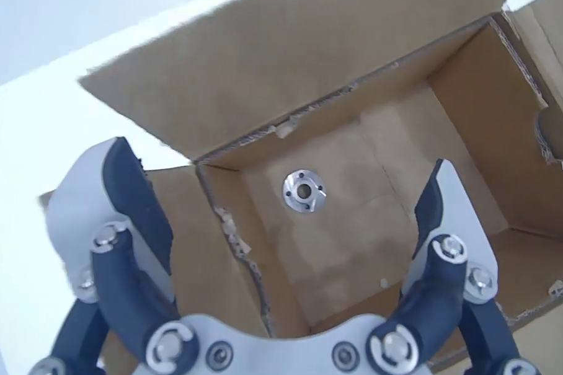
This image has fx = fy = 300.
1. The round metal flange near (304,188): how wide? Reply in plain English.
The real width of the round metal flange near (304,188) is roughly 5.7 cm.
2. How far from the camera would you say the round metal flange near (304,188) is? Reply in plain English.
The depth of the round metal flange near (304,188) is 39.4 cm.
